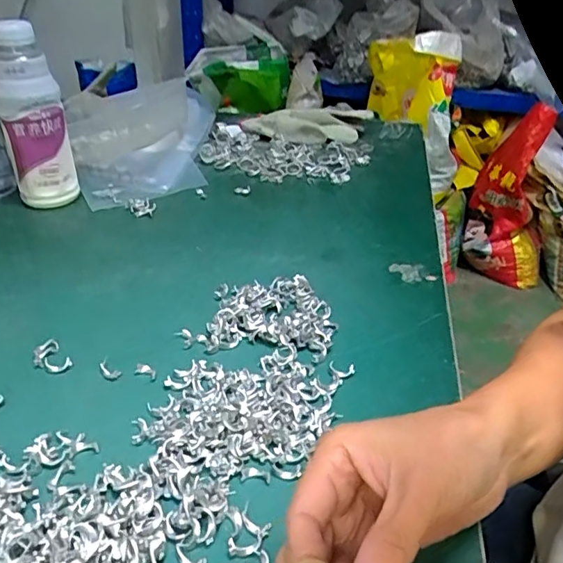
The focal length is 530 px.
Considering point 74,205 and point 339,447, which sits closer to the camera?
point 339,447

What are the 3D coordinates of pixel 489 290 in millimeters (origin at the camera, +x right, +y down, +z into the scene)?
(700, 29, 1782)

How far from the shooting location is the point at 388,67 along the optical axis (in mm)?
1594

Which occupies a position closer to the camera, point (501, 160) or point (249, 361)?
point (249, 361)

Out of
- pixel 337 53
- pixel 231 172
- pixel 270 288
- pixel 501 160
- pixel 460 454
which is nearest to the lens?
pixel 460 454

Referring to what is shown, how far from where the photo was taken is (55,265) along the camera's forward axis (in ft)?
1.744

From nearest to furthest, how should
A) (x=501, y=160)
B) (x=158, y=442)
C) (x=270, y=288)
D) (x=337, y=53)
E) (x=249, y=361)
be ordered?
(x=158, y=442), (x=249, y=361), (x=270, y=288), (x=501, y=160), (x=337, y=53)

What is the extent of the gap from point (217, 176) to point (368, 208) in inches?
8.88

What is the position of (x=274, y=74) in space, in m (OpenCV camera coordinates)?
(-0.024, -0.681, 1.740)

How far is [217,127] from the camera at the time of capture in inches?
32.93

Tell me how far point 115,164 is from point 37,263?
22.3 centimetres

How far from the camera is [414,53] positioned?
1551 millimetres

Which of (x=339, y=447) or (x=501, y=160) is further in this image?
(x=501, y=160)

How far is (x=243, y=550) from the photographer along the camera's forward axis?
11.41 inches

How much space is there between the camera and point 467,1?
166.9 centimetres

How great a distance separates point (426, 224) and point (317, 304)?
20.4 centimetres

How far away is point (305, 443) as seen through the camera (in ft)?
1.143

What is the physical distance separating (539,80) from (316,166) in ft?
4.327

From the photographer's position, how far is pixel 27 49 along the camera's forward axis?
551 mm

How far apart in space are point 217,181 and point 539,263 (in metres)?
1.490

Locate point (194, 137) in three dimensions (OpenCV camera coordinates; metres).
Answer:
(-0.124, -0.207, 0.762)

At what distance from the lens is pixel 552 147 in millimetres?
1833

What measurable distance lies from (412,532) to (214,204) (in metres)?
0.513
